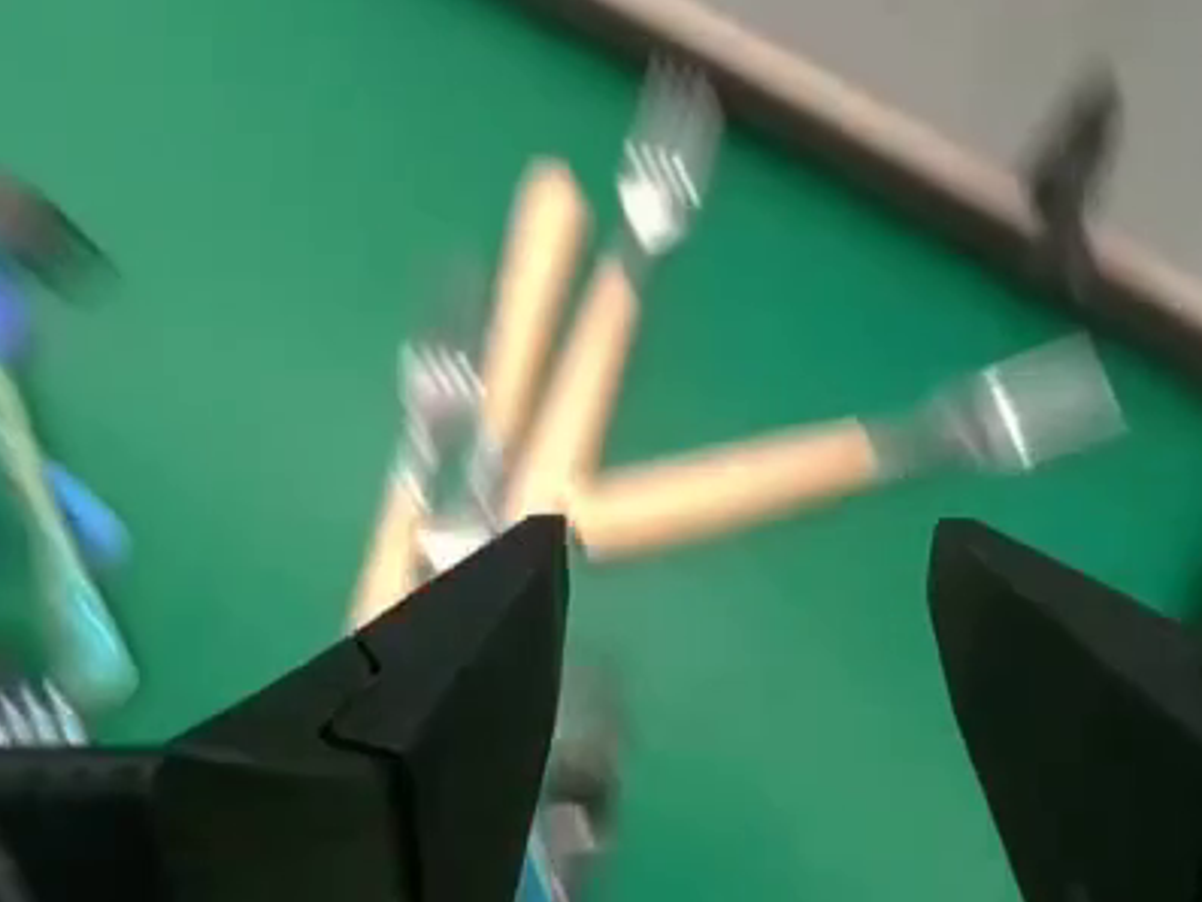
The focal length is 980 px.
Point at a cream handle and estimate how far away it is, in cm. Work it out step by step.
Location: (713, 491)
Endpoints: (714, 450), (732, 526)
Apparent size = √((732 − 714)² + (526 − 450)²) = 78 px
Actual size ≈ 2.8 cm
Distance = focal length × actual size ÷ apparent size = 980 × 2.8 ÷ 78 = 35.2 cm
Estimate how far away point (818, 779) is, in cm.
31.9
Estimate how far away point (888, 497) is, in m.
0.36
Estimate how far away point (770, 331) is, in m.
0.38
